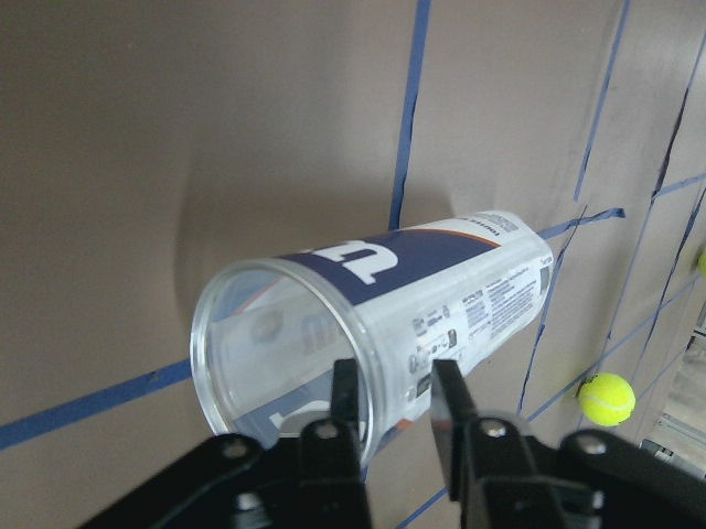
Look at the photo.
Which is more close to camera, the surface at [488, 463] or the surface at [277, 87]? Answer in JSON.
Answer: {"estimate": "surface at [488, 463]"}
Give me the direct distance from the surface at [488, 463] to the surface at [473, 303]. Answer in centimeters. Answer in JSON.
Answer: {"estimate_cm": 12.5}
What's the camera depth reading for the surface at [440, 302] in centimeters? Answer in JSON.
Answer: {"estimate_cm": 20.3}
